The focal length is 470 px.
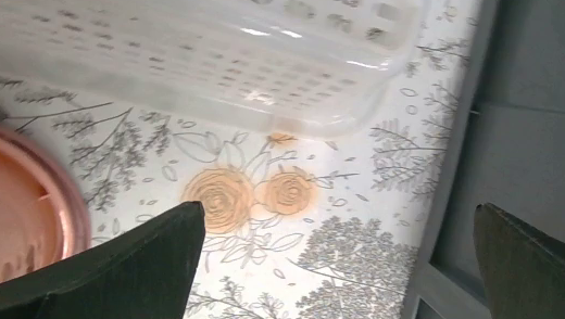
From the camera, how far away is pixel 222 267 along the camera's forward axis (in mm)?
280

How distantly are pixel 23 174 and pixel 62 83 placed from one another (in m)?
0.049

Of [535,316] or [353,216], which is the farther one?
[353,216]

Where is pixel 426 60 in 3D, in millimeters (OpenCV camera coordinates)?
(91, -63, 284)

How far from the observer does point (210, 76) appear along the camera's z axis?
21.7cm

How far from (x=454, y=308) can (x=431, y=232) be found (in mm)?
54

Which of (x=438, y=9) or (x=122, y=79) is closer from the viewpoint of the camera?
(x=122, y=79)

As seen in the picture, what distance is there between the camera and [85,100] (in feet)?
0.812

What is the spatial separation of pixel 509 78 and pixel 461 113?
0.120 feet

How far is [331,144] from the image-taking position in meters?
0.281

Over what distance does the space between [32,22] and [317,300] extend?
0.214m

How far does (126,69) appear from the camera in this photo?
0.766 feet

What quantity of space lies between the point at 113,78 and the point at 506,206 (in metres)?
0.221

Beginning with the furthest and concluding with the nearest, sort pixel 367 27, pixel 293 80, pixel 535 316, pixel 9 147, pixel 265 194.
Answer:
pixel 265 194
pixel 9 147
pixel 293 80
pixel 367 27
pixel 535 316

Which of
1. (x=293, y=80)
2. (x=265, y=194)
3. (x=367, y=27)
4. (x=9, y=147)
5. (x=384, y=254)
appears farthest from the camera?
(x=384, y=254)

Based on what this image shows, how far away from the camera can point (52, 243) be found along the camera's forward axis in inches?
10.10

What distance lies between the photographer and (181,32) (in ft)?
0.555

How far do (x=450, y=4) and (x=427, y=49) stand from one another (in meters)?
0.032

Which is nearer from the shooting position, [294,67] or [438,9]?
[294,67]

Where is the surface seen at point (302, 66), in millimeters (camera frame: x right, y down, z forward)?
(8, -35, 179)

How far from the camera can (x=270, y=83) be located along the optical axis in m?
0.210

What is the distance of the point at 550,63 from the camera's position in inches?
9.35

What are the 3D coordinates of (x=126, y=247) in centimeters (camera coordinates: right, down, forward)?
(-3.4, 2.0, 10.9)
